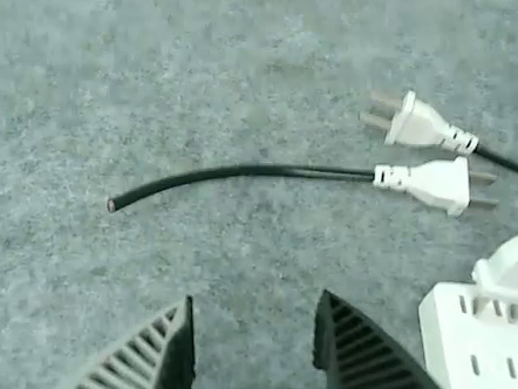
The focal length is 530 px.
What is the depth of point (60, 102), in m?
0.25
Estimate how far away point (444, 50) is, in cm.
29.5
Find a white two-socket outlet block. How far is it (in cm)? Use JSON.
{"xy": [477, 354], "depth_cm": 17.4}
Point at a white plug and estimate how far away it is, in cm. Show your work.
Pixel: (438, 183)
Endpoints: (432, 161), (437, 206)
Size in pixels = √((437 − 432)² + (206 − 161)²) = 45 px
True size ≈ 2.0 cm
Depth = focal length × true size / size in pixels = 530 × 2.0 / 45 = 23.6 cm
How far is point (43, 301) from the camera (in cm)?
19.5
